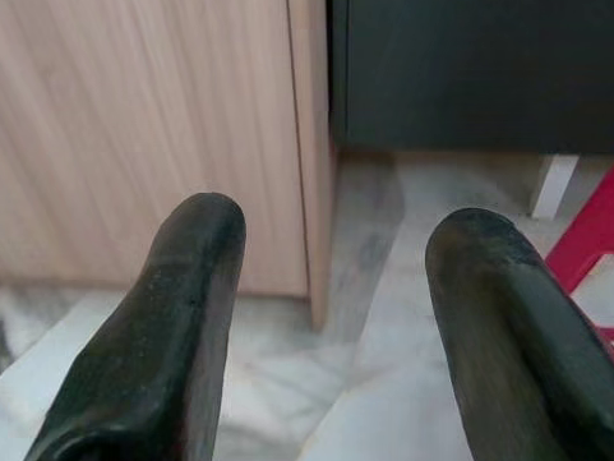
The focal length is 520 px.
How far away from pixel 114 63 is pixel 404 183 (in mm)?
640

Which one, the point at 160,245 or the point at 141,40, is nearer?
the point at 160,245

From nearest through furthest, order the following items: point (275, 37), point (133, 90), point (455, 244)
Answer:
point (455, 244), point (275, 37), point (133, 90)

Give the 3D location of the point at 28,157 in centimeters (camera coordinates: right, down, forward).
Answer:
(-31.3, -8.2, 57.2)

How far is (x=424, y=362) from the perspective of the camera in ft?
2.420

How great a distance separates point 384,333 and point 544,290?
719mm

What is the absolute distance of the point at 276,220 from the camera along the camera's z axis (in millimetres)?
604

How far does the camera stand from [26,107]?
1.702ft

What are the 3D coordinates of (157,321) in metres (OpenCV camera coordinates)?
(-0.018, 0.011, 0.063)

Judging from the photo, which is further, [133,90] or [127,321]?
[133,90]

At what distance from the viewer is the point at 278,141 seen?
1.693 feet

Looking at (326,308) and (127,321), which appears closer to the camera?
(127,321)

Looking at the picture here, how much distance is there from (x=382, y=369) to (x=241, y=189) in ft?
1.109

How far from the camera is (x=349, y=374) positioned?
730 millimetres

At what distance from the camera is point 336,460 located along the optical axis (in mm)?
651

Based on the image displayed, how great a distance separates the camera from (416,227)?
908mm

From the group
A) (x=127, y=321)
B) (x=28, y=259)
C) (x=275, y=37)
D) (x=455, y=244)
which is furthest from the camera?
(x=28, y=259)

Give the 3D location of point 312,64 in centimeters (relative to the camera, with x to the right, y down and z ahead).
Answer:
(0.5, -15.0, 46.3)

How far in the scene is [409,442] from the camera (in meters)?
0.662

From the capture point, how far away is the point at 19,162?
579 mm

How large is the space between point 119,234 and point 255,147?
247mm

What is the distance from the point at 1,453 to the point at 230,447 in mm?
300

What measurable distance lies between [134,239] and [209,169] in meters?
0.176
